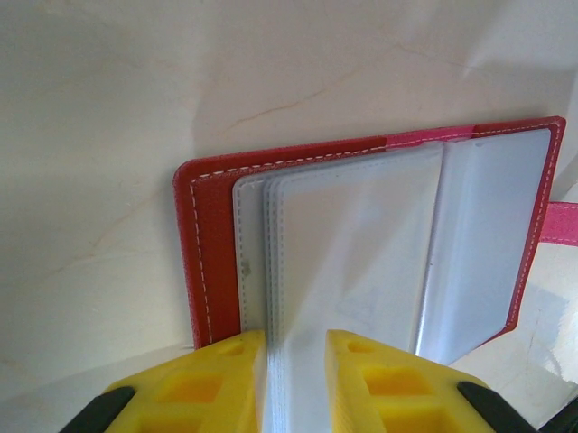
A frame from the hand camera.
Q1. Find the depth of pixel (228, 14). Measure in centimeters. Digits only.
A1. 7

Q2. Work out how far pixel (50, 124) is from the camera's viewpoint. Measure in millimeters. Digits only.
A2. 61

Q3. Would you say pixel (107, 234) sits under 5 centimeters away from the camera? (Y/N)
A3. N.

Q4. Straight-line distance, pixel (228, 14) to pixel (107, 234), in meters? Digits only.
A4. 0.05

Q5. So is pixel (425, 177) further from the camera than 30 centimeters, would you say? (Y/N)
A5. N.

